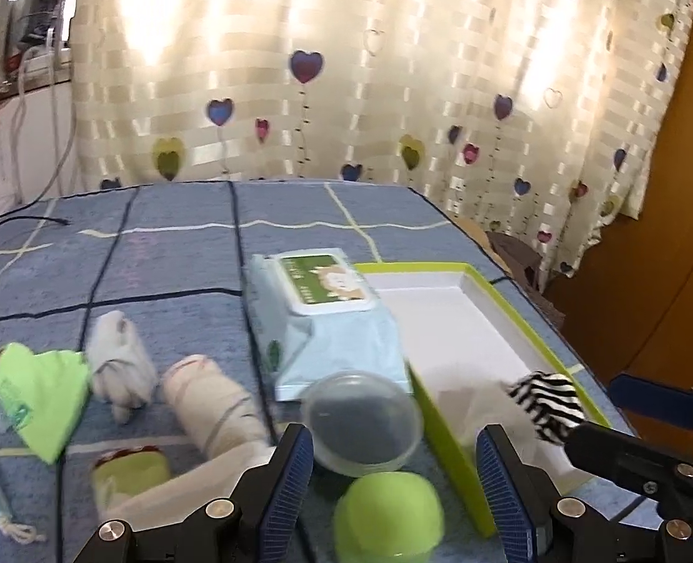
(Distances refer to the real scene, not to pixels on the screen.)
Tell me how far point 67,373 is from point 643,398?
0.37m

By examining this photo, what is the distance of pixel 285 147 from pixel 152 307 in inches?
18.53

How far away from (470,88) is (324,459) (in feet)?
2.40

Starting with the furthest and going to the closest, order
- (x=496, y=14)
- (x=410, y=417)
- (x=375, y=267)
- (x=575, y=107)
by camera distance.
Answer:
(x=575, y=107), (x=496, y=14), (x=375, y=267), (x=410, y=417)

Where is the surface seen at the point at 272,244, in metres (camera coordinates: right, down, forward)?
(-0.091, -0.046, 0.466)

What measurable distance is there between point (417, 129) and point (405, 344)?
0.55 meters

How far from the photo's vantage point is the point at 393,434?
0.21 metres

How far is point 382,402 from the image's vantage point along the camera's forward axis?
0.22 metres

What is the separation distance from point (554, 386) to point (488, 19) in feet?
2.23

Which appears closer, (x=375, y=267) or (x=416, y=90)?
(x=375, y=267)

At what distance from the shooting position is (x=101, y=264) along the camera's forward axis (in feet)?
1.25

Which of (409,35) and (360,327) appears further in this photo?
(409,35)

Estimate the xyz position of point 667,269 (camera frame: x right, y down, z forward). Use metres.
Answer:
(0.830, -0.067, 0.752)

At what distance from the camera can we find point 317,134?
706mm

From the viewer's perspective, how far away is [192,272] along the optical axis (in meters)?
0.39

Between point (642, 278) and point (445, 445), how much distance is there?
948 mm

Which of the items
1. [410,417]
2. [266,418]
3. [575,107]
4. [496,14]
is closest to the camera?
[410,417]

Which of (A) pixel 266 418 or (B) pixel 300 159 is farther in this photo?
(B) pixel 300 159

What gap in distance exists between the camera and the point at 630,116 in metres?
0.71

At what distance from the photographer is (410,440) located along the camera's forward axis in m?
0.20

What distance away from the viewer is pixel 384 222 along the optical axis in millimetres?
575

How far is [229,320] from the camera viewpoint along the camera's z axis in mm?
339

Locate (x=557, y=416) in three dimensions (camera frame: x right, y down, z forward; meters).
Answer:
(0.168, 0.105, 0.260)
